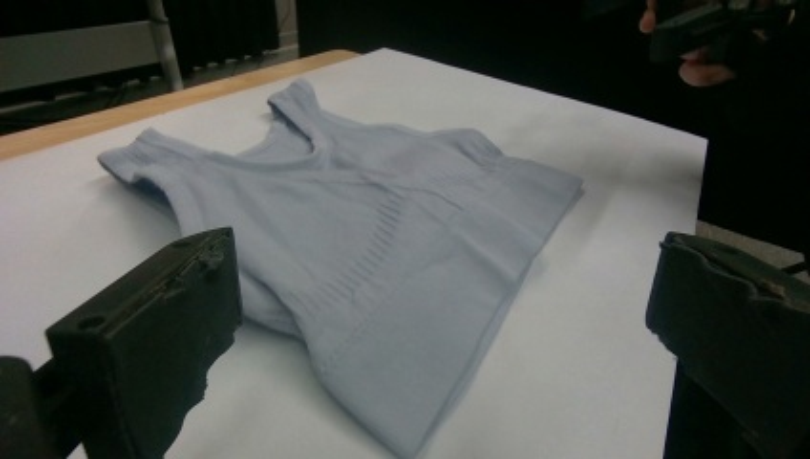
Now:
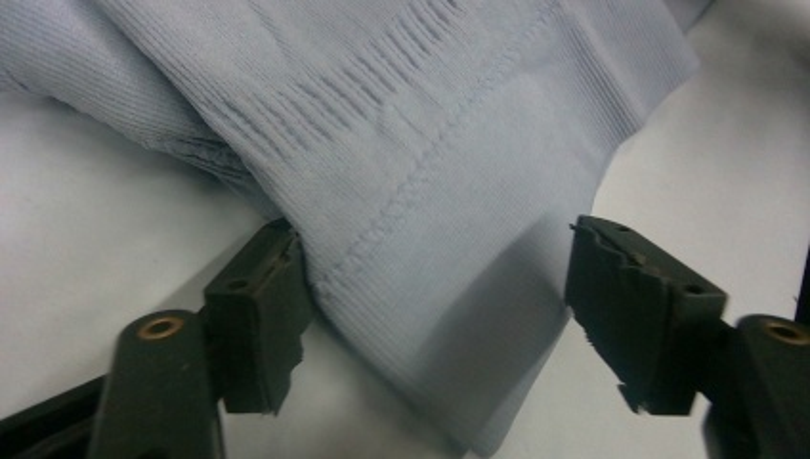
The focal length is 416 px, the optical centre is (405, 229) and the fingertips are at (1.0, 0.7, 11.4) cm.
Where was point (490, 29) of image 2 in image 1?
[410, 249]
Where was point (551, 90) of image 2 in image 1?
[454, 270]
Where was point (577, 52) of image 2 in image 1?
[467, 250]
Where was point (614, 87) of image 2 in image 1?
[491, 264]
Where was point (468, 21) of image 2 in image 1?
[397, 249]
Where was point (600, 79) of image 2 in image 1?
[482, 261]
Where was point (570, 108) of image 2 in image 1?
[468, 277]
